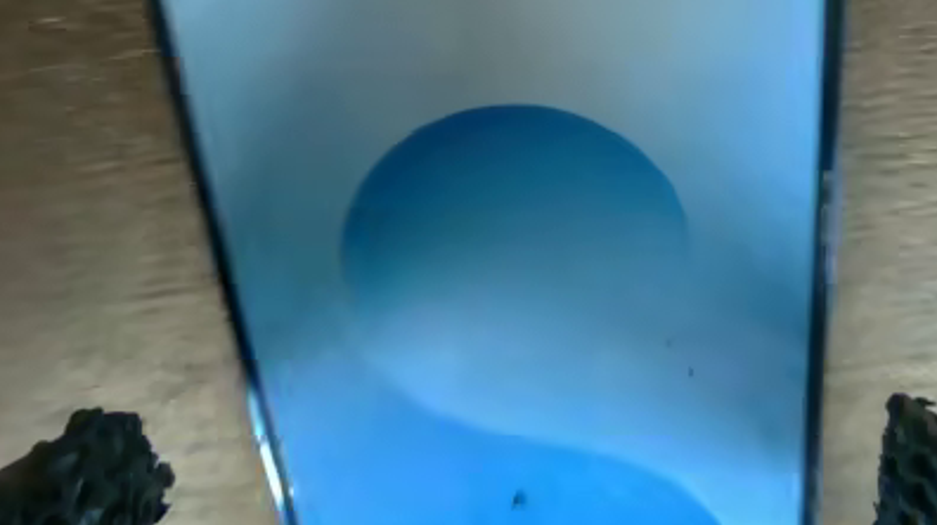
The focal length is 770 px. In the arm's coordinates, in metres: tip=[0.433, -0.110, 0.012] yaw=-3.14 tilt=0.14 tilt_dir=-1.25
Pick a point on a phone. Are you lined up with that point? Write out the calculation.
Phone: at (507, 228)
Where the gripper would land: (517, 414)
Offset right in the picture ≈ -0.001 m
Offset up in the picture ≈ 0.027 m
Picture right, in the arm's axes = (cos(yaw), sin(yaw)) = (cos(-3.14), sin(-3.14)) = (-1.000, -0.002)
Picture up, in the arm's axes = (-sin(yaw), cos(yaw)) = (0.002, -1.000)
Move = offset right * picture right + offset up * picture up = -0.001 * (-1.000, -0.002) + 0.027 * (0.002, -1.000) = (0.001, -0.027) m
New position = tip + move = (0.433, -0.110) + (0.001, -0.027) = (0.434, -0.137) m
Length of the move = sqrt(0.001^2 + (-0.027)^2) = 0.027 m
Lined up (within 0.02 m)? 0.027 >= 0.02, so no
